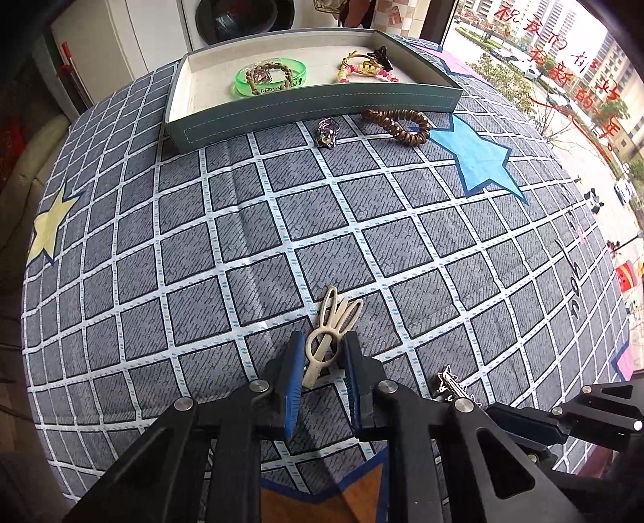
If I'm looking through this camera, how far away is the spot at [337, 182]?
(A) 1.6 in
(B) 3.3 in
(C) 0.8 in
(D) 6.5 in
D
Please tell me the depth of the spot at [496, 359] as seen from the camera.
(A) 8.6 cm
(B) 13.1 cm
B
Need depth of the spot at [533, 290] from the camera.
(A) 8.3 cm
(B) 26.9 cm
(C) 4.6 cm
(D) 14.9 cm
D
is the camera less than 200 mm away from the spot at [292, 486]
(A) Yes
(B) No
A
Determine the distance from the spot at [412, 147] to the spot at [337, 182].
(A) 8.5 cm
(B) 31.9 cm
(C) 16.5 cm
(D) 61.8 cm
A
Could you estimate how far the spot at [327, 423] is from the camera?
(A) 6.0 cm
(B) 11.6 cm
B
